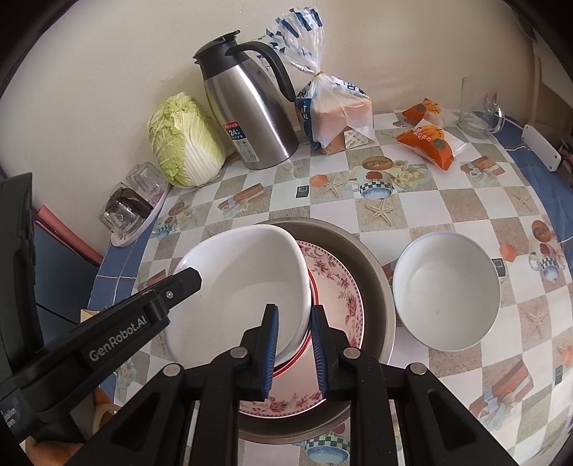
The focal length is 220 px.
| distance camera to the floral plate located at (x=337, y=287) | 20 centimeters |
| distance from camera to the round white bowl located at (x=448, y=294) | 19 centimeters |
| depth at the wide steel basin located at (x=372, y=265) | 18 centimeters |
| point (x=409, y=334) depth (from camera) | 19 centimeters |
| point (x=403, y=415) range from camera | 5 centimeters |
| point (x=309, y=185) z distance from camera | 33 centimeters |
